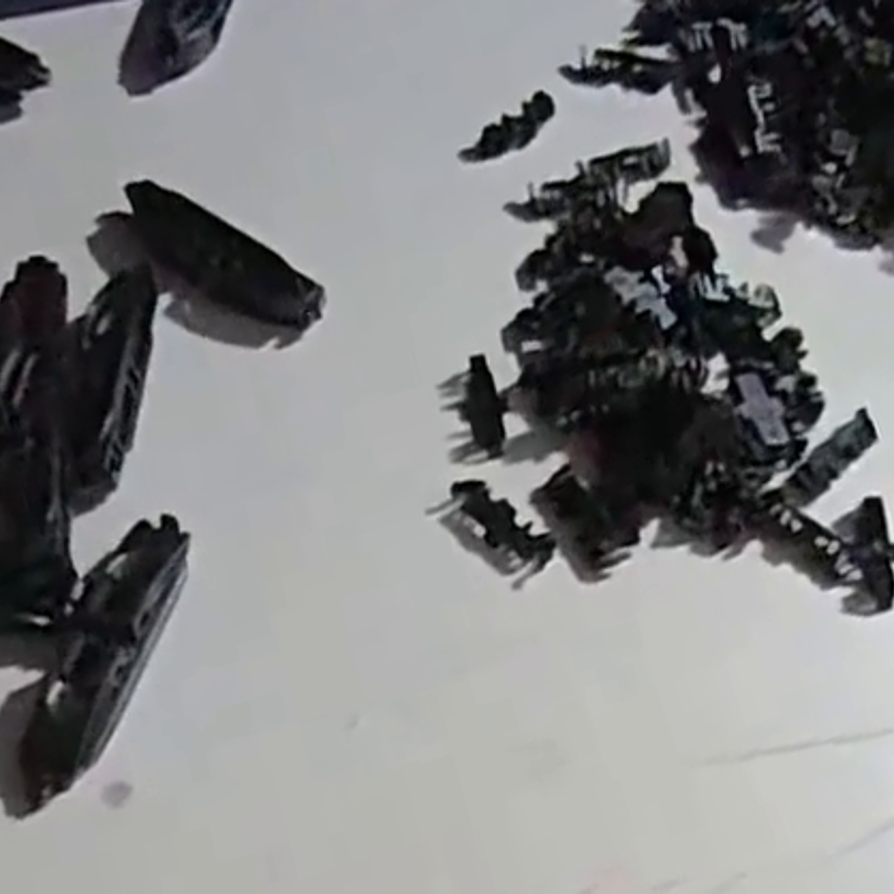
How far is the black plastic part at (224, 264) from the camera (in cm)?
43.2
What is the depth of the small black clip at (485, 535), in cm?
39.1
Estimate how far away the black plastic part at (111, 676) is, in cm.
35.7
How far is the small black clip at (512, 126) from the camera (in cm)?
48.3
